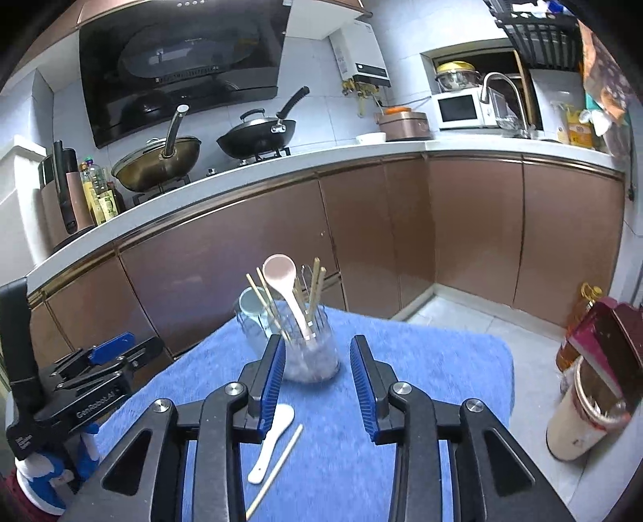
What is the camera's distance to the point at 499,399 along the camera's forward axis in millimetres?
239

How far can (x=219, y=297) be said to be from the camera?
0.597 m

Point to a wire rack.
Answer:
(310, 349)

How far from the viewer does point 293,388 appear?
14.44 inches

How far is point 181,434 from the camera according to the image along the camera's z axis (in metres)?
0.065

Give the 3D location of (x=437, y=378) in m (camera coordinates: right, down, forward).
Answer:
(0.176, 0.144, 0.314)

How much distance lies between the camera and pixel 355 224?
0.796 meters

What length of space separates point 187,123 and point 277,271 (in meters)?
1.002

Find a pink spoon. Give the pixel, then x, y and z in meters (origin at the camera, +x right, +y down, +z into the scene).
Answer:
[279,270], at (-0.057, -0.014, 0.367)

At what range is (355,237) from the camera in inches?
31.93

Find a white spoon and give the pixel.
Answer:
(273, 433)

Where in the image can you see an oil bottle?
[586,297]

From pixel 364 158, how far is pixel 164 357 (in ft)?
2.799

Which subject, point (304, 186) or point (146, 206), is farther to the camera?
point (304, 186)

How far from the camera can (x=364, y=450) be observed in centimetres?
24.6

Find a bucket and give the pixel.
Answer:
[578, 409]

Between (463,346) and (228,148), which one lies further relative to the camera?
(228,148)

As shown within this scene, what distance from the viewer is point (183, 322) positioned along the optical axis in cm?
55.6

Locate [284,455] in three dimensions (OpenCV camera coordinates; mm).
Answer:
(-43, 224, 257)

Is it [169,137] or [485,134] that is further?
[485,134]

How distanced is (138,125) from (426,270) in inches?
58.85

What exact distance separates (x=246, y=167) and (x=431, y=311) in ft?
3.474
